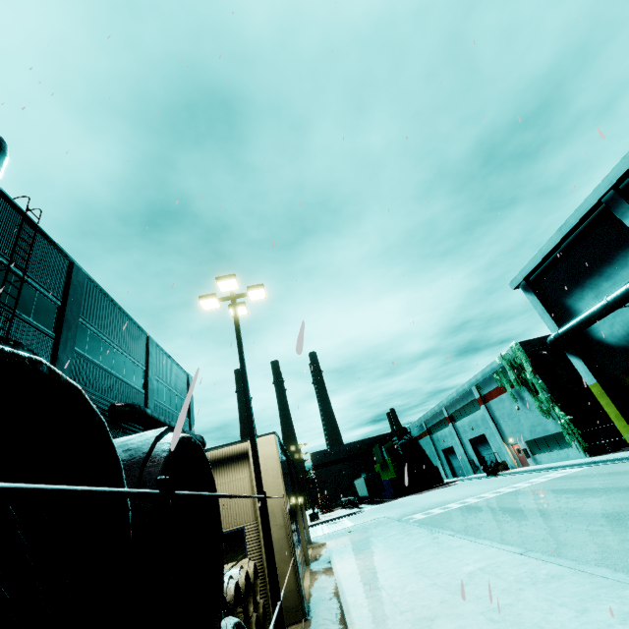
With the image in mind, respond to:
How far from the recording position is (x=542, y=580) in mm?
6734

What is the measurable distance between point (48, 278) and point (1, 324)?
3.43 m

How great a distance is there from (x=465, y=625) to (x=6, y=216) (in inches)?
719

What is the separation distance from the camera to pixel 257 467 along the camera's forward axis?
8938 mm

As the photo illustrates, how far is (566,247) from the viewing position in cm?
2503

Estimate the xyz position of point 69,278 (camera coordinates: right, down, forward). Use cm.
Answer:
(-1137, -166, 1458)

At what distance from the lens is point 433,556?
10695 millimetres

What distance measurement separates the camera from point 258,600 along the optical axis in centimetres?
785

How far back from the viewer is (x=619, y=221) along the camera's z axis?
21000 millimetres

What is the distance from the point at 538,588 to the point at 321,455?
65242 millimetres

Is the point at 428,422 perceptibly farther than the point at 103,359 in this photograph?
Yes

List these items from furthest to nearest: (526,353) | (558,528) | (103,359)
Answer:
(526,353) > (103,359) > (558,528)

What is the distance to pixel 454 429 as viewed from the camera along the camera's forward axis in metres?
48.3

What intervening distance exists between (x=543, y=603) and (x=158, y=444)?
761 cm

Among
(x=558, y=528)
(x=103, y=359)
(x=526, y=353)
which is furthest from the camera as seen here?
(x=526, y=353)

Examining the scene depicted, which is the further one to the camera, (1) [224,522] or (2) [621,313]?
(2) [621,313]

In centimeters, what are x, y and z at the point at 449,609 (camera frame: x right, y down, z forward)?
(283, 619, 659)

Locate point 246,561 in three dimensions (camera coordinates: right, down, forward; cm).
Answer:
(-174, 629, 801)

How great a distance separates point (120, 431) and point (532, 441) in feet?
123

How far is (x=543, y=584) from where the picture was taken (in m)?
6.55

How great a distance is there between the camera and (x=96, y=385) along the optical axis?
1520 cm

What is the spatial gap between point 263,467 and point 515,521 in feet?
37.6

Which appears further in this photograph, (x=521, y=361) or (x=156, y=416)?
(x=521, y=361)
